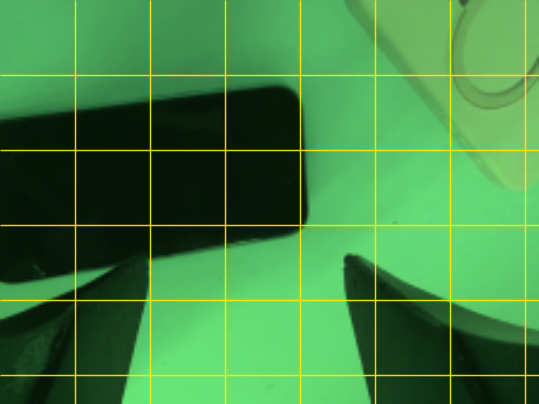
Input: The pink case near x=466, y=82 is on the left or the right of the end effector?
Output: right
